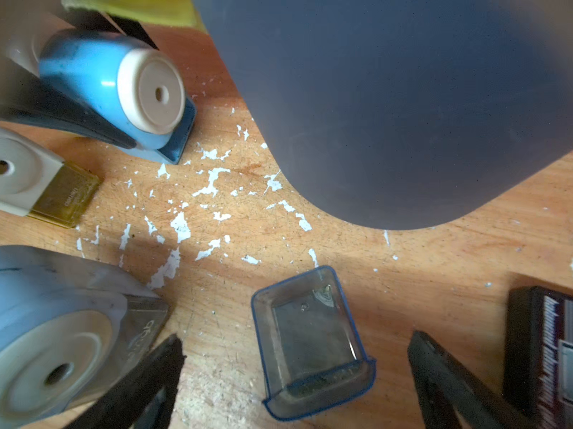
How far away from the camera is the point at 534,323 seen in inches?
4.44

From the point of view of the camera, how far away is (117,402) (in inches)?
2.68

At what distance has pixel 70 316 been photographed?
10.6cm

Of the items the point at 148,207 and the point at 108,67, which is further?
the point at 148,207

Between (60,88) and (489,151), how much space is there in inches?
9.33

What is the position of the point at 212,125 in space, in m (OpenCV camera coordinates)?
(-0.068, -0.078, 0.225)

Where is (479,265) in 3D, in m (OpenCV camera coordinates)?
(0.118, 0.029, 0.141)

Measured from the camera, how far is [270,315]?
15.6 cm

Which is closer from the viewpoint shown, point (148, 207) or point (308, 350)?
point (308, 350)

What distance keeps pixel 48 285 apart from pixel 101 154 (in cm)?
17.0

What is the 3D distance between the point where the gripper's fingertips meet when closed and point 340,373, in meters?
0.058

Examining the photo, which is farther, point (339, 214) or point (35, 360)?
point (339, 214)

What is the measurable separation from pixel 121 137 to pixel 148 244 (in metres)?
0.076

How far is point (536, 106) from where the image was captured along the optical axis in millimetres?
58

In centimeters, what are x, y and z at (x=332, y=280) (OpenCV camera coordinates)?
(3.0, 3.9, 15.4)

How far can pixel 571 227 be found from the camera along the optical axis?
138 mm

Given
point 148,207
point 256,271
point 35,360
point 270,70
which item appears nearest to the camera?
point 270,70

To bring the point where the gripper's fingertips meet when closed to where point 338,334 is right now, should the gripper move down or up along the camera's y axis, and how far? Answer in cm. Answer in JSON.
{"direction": "down", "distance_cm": 1.9}

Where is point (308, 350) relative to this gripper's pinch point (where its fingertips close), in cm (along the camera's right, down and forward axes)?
(0.9, 2.7, 4.9)

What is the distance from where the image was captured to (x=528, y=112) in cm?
5.9

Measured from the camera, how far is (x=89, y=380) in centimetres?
12.7

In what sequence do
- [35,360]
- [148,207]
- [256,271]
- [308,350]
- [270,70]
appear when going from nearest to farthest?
[270,70] → [35,360] → [308,350] → [256,271] → [148,207]

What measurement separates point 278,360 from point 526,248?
0.162m

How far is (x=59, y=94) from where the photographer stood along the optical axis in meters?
0.151

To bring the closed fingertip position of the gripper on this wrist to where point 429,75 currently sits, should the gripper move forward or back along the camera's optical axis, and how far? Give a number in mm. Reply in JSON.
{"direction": "back", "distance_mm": 41}

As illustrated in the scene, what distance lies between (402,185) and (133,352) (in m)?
0.177

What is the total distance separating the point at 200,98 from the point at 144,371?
22.7 cm
